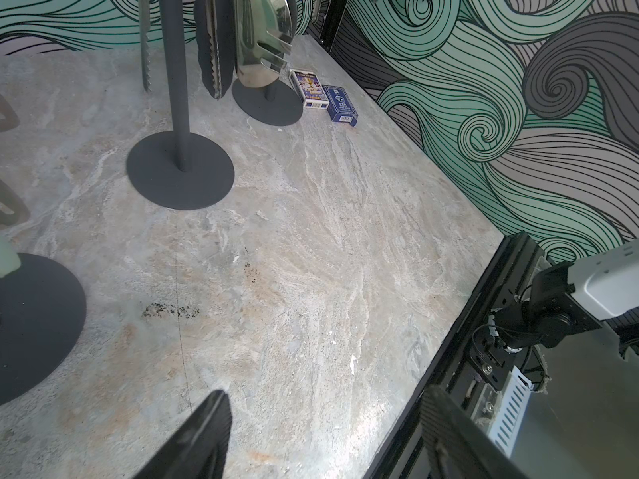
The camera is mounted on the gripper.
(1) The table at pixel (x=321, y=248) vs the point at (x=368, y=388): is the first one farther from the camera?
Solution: Yes.
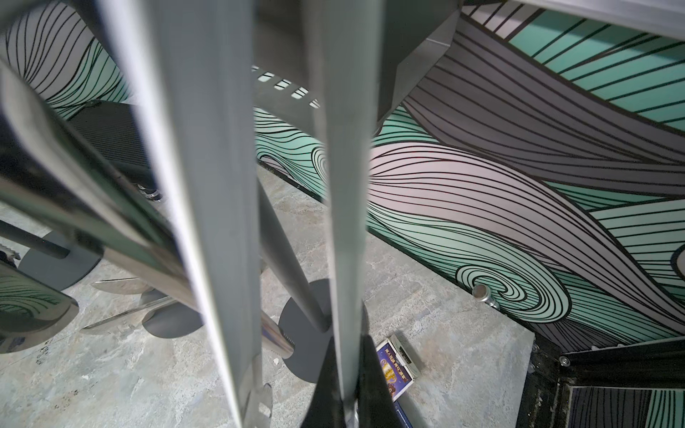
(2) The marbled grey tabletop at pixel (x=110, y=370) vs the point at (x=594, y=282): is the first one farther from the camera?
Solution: Yes.
